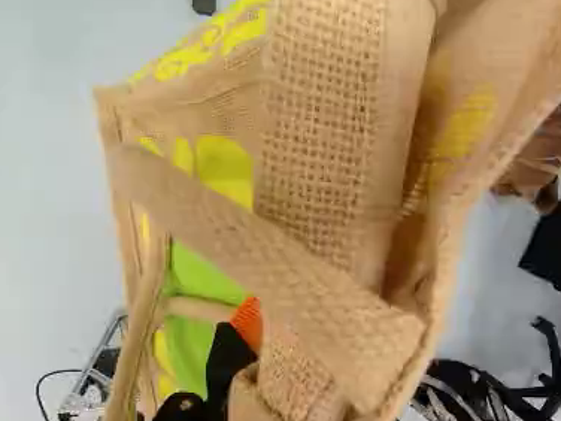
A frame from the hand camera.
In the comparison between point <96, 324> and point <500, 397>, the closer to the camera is point <96, 324>.
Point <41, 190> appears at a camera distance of one hundred nine centimetres.
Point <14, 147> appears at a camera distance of one hundred six centimetres.
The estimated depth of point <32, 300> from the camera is one hundred thirteen centimetres.
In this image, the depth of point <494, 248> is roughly one hundred forty-five centimetres.
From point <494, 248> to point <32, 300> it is one hundred seventy-two centimetres.
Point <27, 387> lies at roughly one hundred sixteen centimetres from the camera.
